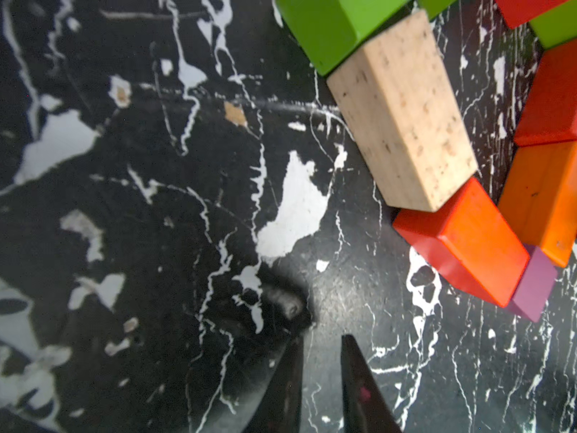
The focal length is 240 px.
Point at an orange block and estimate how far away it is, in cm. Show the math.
Position in the image: (544, 199)
Opposite edges: (530, 243), (562, 143)
Size in pixels = √((562 - 530)² + (243 - 143)²) = 105 px
Actual size ≈ 5.4 cm
Depth = focal length × actual size / size in pixels = 240 × 5.4 / 105 = 12.3 cm
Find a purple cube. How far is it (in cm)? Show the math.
Position in the image: (537, 281)
Opposite edges: (524, 316), (543, 252)
Size in pixels = √((543 - 524)² + (316 - 252)²) = 67 px
Actual size ≈ 3.1 cm
Depth = focal length × actual size / size in pixels = 240 × 3.1 / 67 = 11.1 cm
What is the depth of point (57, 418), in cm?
7.4
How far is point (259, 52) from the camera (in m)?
0.088
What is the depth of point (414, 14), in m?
0.079
